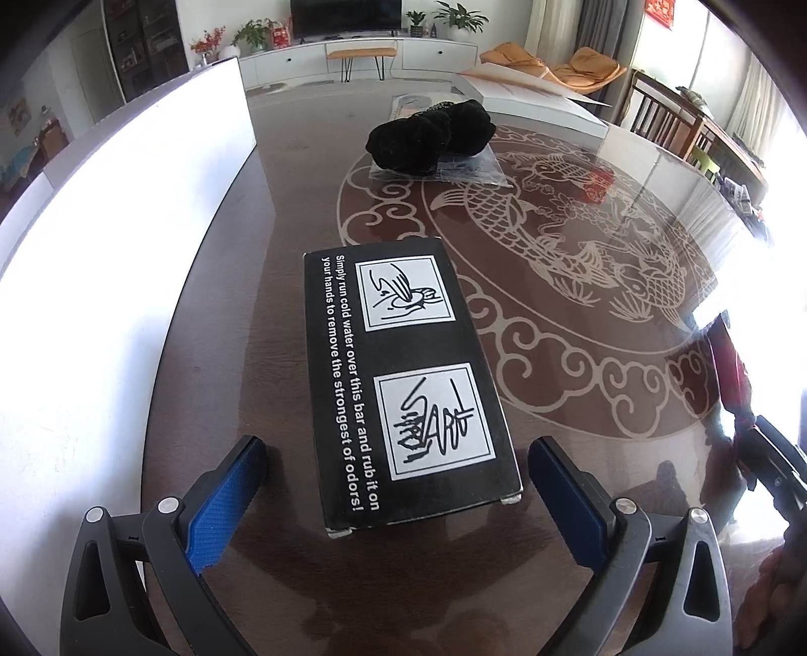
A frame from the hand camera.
**Do you know how wide the black box at (413, 438) is (meters)?**
0.055 metres.

